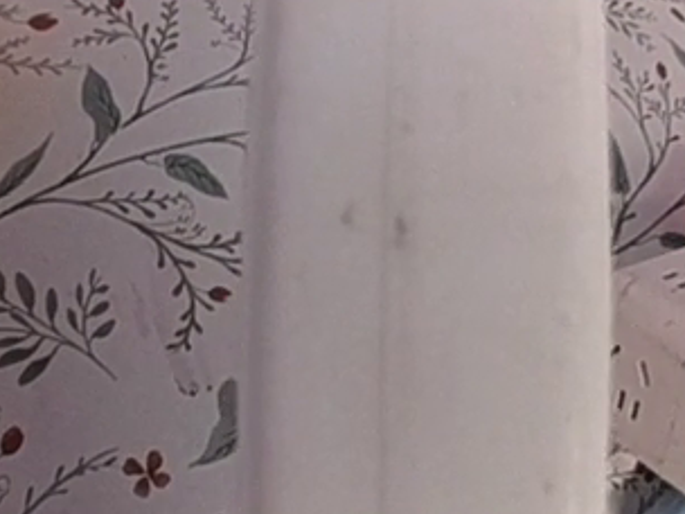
- 20 inches — is point (668, 409) closer than that to the camera?
A: Yes
B: No
- A
- Depth estimate for point (152, 91), please.
A: 10 inches
B: 2 inches
C: 21 inches
D: 4 inches
- A
- How far is point (508, 80) from me, looking through this camera?
- 2 inches
